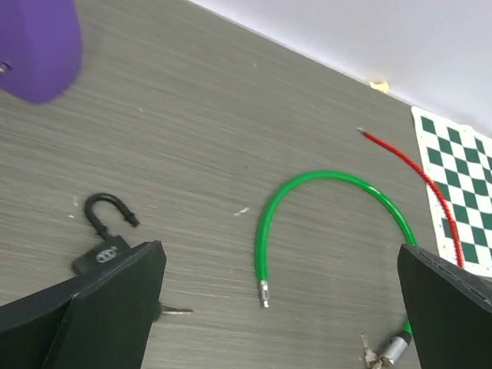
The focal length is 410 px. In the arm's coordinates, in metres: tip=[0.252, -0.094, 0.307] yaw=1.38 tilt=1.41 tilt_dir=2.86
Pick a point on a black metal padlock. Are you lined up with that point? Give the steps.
Black metal padlock: at (112, 242)
Where the gripper would land, going straight down: (128, 362)
Gap right in the image ≈ -0.038 m
Gap up in the image ≈ 0.105 m
Image right, in the arm's axes = (cos(yaw), sin(yaw)) = (cos(1.38), sin(1.38)) = (0.190, 0.982)
Image up, in the arm's axes = (-sin(yaw), cos(yaw)) = (-0.982, 0.190)
Move = gap right · image right + gap up · image up = -0.038 · (0.190, 0.982) + 0.105 · (-0.982, 0.190) = (-0.110, -0.017) m
Target = tip + move = (0.252, -0.094) + (-0.110, -0.017) = (0.142, -0.111) m
Distance to move = √((-0.110)² + (-0.017)²) = 0.111 m
Lined up (within 0.02 m)? 0.111 ≥ 0.02, so no
